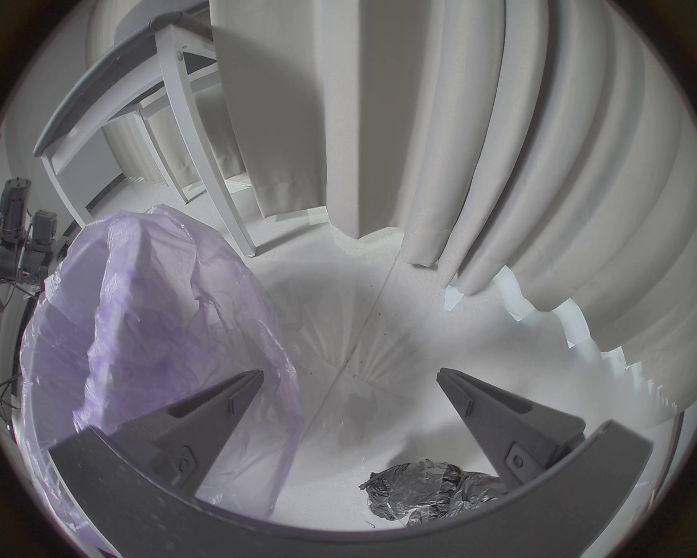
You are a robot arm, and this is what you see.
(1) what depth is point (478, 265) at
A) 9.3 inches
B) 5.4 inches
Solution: A
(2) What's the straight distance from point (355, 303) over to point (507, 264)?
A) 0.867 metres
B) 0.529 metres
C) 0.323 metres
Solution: C
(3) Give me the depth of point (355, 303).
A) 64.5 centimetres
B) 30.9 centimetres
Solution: B
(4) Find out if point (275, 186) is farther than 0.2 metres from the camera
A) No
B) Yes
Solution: B
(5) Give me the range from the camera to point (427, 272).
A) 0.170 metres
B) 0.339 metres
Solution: B
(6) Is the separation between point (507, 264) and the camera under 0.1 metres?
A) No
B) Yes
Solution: A
